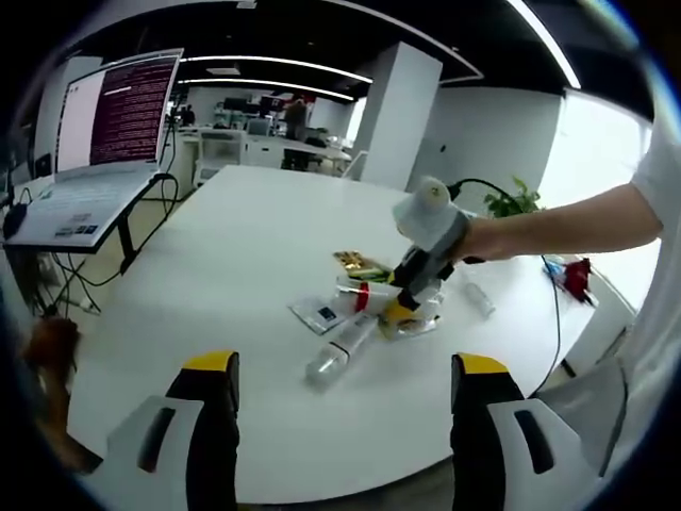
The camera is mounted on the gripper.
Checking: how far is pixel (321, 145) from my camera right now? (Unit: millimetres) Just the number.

2873

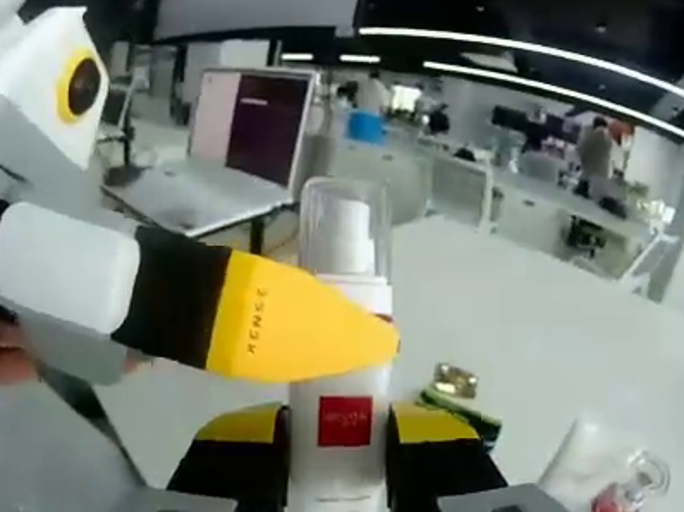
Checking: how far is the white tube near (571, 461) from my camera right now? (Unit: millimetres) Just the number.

177

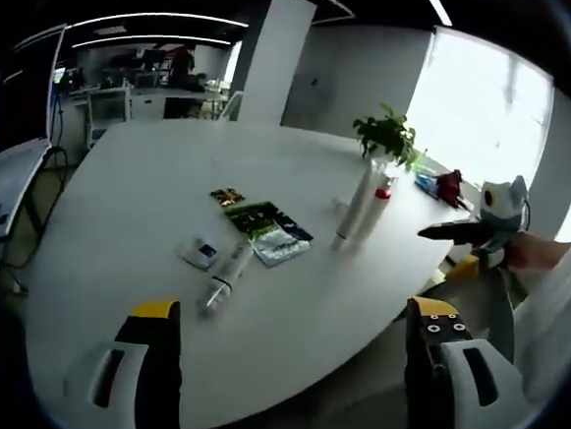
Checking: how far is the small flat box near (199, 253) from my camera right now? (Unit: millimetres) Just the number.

299

